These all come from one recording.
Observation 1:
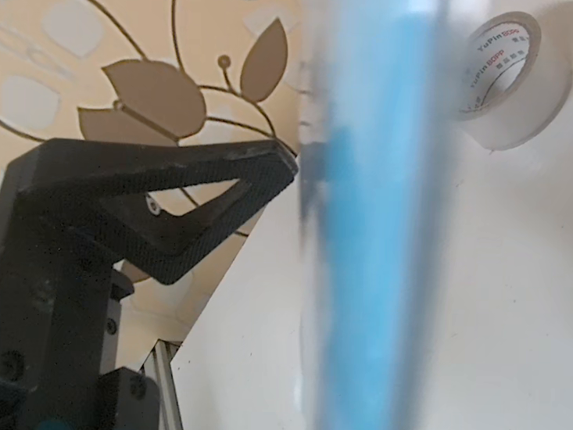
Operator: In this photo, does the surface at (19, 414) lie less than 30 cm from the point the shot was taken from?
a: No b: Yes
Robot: b
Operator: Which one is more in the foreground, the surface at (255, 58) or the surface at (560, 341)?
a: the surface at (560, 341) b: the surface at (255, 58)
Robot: a
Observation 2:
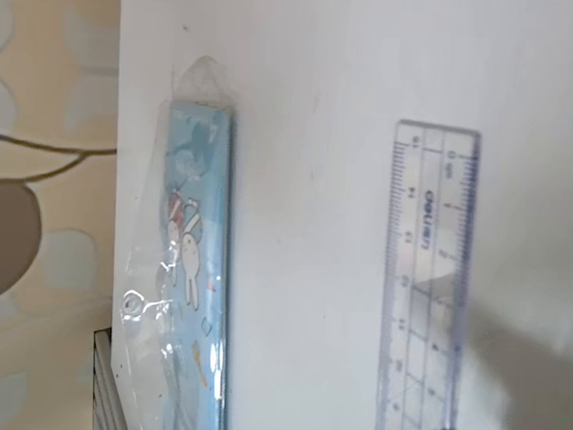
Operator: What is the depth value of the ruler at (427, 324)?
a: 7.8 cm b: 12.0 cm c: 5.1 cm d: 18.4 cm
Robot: b
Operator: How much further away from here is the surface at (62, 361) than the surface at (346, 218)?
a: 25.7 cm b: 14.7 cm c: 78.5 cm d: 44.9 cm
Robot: d
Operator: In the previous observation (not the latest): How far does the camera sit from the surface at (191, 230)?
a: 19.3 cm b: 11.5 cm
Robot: a
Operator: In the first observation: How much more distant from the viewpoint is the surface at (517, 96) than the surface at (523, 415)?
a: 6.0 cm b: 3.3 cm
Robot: a
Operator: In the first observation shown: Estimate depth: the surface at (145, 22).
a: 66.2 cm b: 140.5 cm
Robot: a
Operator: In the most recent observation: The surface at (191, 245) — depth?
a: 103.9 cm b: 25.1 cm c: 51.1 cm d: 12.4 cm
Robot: b
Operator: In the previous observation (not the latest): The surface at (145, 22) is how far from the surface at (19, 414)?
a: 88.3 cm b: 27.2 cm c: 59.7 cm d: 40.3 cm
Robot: c
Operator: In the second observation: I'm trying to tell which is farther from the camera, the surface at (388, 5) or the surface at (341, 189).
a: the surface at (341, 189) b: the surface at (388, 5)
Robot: a
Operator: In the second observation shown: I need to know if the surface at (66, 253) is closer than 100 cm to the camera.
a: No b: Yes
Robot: b
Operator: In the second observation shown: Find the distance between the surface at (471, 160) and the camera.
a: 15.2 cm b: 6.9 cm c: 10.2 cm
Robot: c
